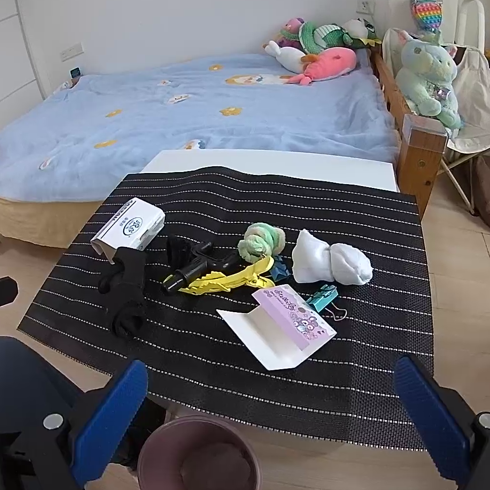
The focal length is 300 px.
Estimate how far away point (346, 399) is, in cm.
19.9
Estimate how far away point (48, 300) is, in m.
0.280
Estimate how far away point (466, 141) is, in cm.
84.5
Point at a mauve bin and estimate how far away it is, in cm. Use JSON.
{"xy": [199, 475], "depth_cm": 51.8}
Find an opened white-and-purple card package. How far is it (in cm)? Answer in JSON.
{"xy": [283, 331], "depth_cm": 22.3}
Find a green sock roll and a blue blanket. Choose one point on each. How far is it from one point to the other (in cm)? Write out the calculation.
Green sock roll: at (262, 240), depth ≈ 26.4 cm
Blue blanket: at (196, 108), depth ≈ 81.3 cm
Offset in the image plane ≈ 54.3 cm
Depth offset = 81.3 - 26.4 = 54.9 cm
Distance = √(offset in the image plane² + depth offset²) = √(54.3² + 54.9²) = 77.2 cm
